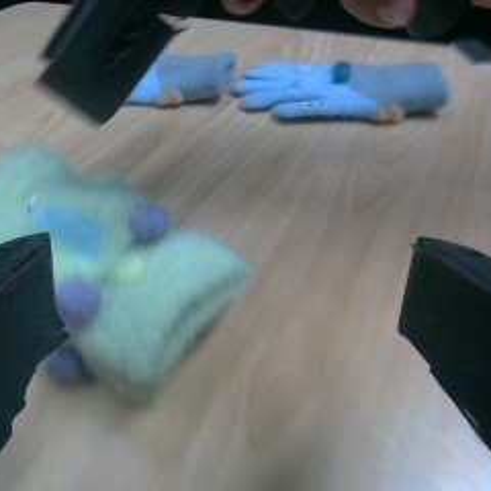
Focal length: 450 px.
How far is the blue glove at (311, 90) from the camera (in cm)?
28.9
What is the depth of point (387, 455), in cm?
13.6
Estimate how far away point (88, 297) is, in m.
0.15
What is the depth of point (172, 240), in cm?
17.1
